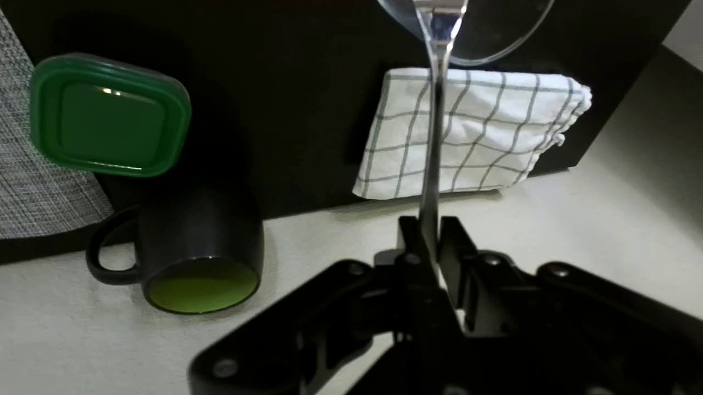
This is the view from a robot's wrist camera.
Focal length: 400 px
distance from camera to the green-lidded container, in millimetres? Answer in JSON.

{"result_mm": 263}

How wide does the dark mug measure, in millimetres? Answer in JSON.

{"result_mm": 139}

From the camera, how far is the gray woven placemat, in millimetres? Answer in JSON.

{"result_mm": 340}

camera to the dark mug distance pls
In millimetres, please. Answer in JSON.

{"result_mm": 302}

